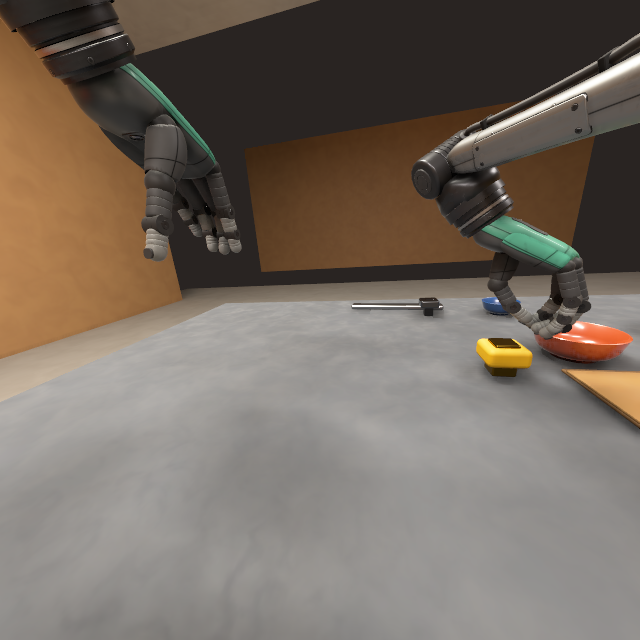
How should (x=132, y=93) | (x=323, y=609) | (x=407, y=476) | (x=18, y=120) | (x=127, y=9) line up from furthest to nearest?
(x=127, y=9)
(x=18, y=120)
(x=407, y=476)
(x=132, y=93)
(x=323, y=609)

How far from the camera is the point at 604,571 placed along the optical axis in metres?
0.158

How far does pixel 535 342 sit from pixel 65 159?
5.563 meters

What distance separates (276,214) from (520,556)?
411.18 inches

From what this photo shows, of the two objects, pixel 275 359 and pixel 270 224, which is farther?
pixel 270 224

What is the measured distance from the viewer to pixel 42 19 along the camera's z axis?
0.480 feet

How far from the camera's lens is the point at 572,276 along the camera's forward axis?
0.254 meters

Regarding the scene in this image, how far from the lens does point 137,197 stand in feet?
15.221

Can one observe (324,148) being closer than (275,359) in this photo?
No

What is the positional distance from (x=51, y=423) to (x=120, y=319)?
501.6 centimetres

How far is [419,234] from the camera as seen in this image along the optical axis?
344.51 inches

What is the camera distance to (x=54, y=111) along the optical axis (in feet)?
11.332

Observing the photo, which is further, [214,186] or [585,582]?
[214,186]

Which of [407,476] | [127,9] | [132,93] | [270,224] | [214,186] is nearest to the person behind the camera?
[132,93]

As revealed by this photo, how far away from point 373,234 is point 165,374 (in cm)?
943.3

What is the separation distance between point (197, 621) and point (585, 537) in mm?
260

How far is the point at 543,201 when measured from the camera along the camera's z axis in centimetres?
774.4

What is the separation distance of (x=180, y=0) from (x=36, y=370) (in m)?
5.071

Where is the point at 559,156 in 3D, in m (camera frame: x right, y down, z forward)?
(6.959, -4.750, 7.347)

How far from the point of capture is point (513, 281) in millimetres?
4978

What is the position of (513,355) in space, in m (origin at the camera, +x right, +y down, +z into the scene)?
(0.265, 0.049, 0.346)

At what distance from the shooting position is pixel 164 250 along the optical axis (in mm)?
211

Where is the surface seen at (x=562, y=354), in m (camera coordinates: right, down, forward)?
(0.372, 0.053, 0.388)
